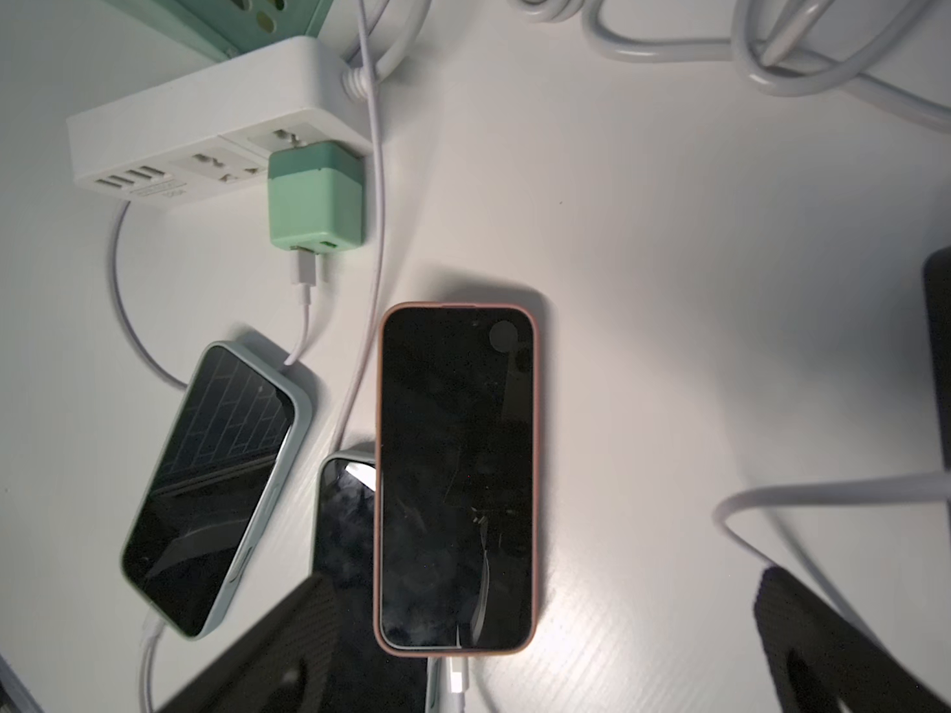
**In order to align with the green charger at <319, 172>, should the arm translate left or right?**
Left, no doubt.

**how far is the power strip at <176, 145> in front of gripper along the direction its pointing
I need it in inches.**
Close to 6.5 inches.

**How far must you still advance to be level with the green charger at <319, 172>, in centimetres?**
16.1 centimetres.

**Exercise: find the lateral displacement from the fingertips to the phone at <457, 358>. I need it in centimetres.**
Approximately 3.5 centimetres left.

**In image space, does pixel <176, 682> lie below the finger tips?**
Yes.

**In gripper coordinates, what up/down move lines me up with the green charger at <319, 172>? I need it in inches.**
It's 2.3 inches up.

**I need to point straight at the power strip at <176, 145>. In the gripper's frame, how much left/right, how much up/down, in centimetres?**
It's 17.6 centimetres left and 7.1 centimetres up.

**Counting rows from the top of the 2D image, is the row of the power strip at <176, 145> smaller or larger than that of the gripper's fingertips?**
The row number is smaller for the power strip at <176, 145>.

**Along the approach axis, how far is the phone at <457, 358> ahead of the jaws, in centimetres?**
The phone at <457, 358>: 11.2 centimetres.

